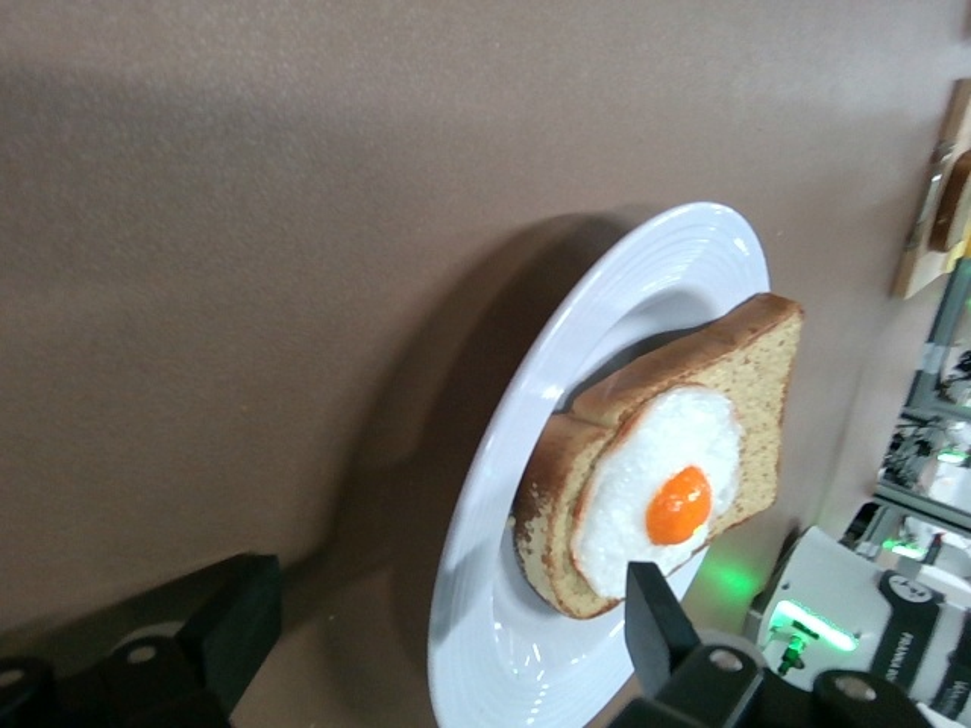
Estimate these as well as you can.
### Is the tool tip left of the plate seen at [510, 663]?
Yes.

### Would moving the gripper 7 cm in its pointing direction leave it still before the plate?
No.

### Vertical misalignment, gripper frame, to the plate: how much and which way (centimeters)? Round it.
5 cm down.

